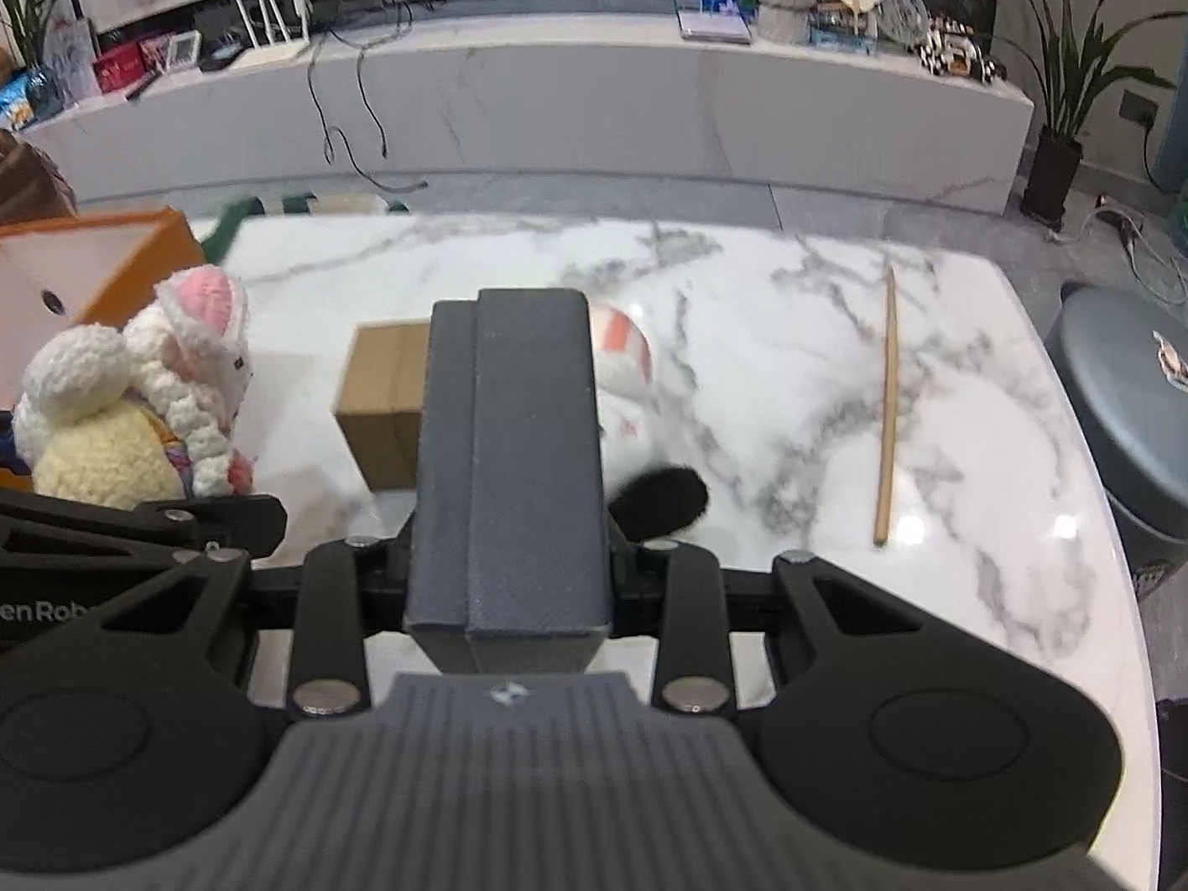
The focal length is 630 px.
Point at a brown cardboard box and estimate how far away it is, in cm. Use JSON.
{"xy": [380, 405], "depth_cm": 26.2}
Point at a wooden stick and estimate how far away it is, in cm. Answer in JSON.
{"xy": [888, 405], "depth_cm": 30.1}
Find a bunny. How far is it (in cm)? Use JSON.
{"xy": [130, 421], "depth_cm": 14.2}
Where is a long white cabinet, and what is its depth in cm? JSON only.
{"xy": [523, 103], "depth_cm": 125.0}
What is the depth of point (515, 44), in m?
1.158
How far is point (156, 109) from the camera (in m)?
1.375
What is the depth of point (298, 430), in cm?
33.4
